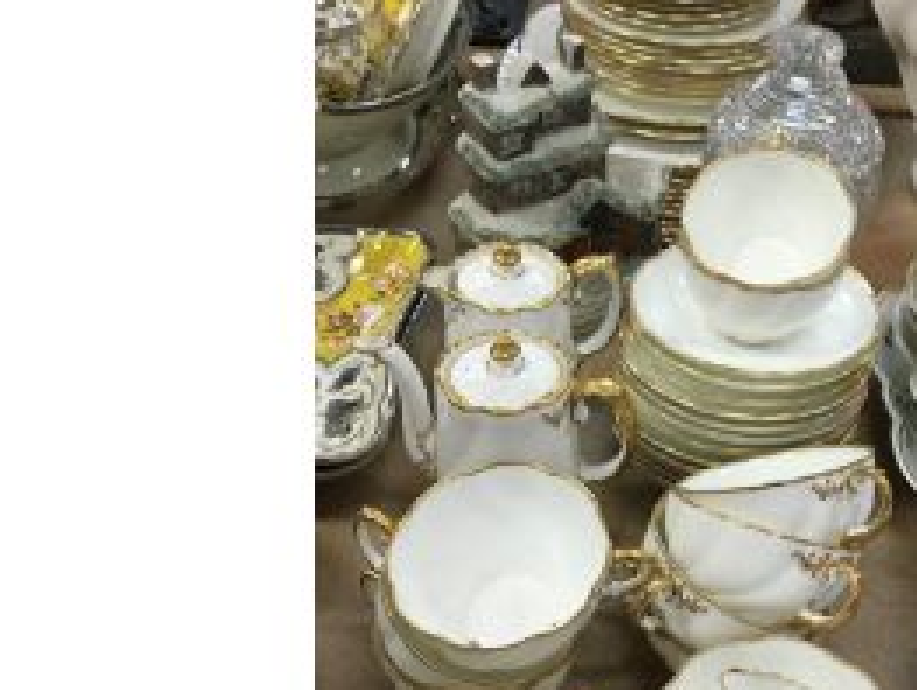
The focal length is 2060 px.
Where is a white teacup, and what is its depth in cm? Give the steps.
Position in the image: (495, 569)
Opposite edges: (372, 576), (652, 562)
Span in pixels = sqrt((652 - 372)**2 + (576 - 562)**2) = 280 px
Actual span ~ 12.4 cm
Depth = focal length * actual span / span in pixels = 2060 * 12.4 / 280 = 91.2 cm
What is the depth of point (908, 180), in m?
1.29
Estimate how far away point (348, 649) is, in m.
0.95
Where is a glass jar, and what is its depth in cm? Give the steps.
Position in the image: (806, 113)
Opposite edges: (754, 78), (880, 166)
Span in pixels = sqrt((880 - 754)**2 + (166 - 78)**2) = 154 px
Actual span ~ 8.7 cm
Depth = focal length * actual span / span in pixels = 2060 * 8.7 / 154 = 116.4 cm
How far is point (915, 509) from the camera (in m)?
1.03
